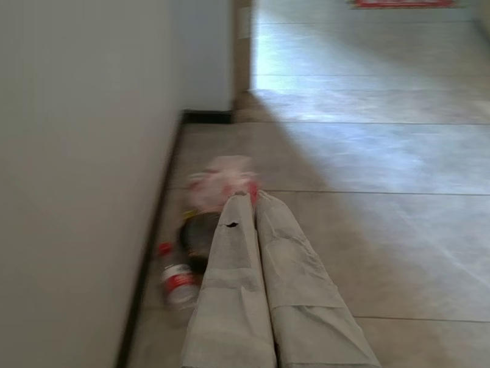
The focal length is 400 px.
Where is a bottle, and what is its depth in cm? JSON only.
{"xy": [181, 287], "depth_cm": 86.4}
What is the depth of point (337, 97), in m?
1.521
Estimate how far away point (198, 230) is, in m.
0.946
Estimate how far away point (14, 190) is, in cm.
42.8
